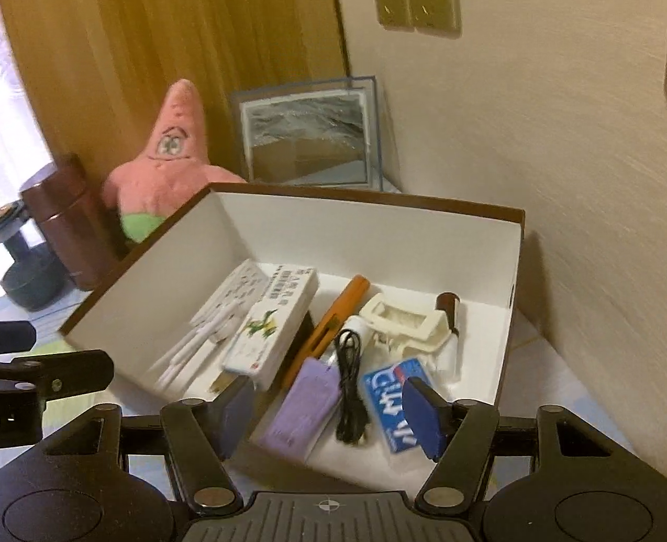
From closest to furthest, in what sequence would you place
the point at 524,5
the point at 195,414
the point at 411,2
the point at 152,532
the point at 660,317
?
the point at 152,532 < the point at 195,414 < the point at 660,317 < the point at 524,5 < the point at 411,2

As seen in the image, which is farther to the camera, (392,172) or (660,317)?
(392,172)

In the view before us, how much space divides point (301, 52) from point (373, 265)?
372 mm

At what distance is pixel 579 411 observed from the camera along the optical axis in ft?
0.884

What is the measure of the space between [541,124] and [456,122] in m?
0.126

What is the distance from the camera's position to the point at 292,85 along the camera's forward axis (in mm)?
511

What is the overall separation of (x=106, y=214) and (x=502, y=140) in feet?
1.738

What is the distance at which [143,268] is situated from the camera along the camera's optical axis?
36.1 centimetres

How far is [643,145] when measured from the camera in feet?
0.571

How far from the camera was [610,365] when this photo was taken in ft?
0.827

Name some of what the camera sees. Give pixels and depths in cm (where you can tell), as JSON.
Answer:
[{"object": "black cable", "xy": [350, 389]}, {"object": "orange utility knife", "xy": [329, 327], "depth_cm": 35.2}, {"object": "white medicine carton", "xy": [271, 332], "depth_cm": 31.3}, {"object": "blue-and-white pack", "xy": [395, 410]}, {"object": "purple pouch", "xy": [301, 415], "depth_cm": 29.4}, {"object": "cream plastic holder", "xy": [402, 321], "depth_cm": 35.4}]

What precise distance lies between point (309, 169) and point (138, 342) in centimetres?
33.4

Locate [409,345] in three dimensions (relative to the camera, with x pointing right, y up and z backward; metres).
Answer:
(0.064, -0.063, -0.324)

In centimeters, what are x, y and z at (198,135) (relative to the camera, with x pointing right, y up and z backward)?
(-18.9, 19.3, -51.1)

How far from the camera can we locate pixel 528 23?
223 mm

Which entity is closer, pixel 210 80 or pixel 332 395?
pixel 332 395

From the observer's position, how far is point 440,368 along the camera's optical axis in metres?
0.321

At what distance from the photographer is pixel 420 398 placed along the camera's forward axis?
0.112 m
